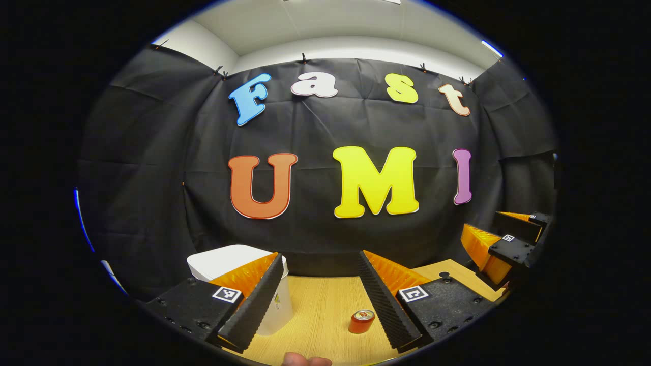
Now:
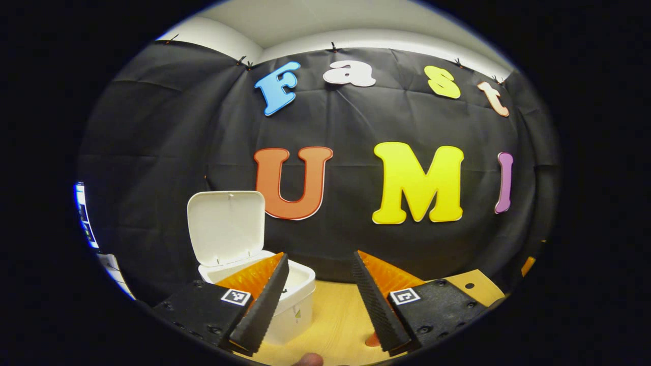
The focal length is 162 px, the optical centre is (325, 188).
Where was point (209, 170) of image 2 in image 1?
[186, 177]
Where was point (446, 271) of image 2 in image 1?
[416, 260]
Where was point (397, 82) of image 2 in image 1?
[358, 91]
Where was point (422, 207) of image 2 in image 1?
[378, 201]
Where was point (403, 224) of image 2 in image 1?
[363, 217]
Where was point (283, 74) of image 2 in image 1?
[255, 86]
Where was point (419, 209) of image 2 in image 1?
[376, 203]
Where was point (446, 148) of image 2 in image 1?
[399, 149]
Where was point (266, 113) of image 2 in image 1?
[239, 123]
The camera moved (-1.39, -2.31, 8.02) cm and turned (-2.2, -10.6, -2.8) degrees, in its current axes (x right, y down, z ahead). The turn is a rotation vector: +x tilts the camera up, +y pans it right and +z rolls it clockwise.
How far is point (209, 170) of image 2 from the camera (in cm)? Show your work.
In image 1: (186, 177)
Lens distortion: too large to triangulate
Depth by eye: about 63.3 cm
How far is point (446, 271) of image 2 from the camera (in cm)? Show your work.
In image 1: (416, 260)
Lens distortion: too large to triangulate
Depth by eye: about 44.5 cm
